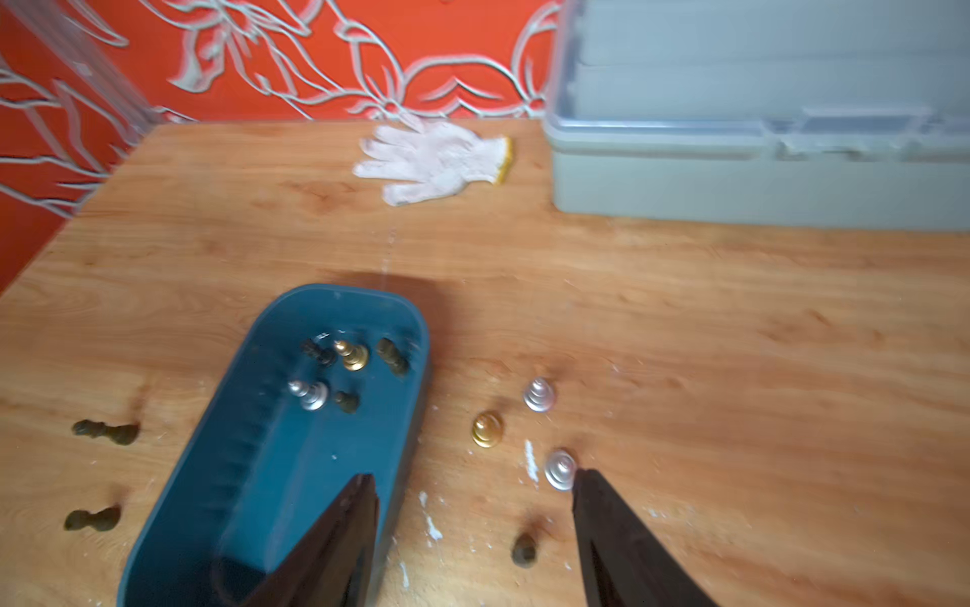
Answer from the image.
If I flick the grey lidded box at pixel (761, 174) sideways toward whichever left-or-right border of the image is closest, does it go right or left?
right

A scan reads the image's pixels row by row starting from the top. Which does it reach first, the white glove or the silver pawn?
the white glove

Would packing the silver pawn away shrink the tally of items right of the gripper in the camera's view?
yes

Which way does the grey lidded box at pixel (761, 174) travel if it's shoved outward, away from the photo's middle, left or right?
right

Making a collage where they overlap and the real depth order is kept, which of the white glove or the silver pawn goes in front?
the silver pawn

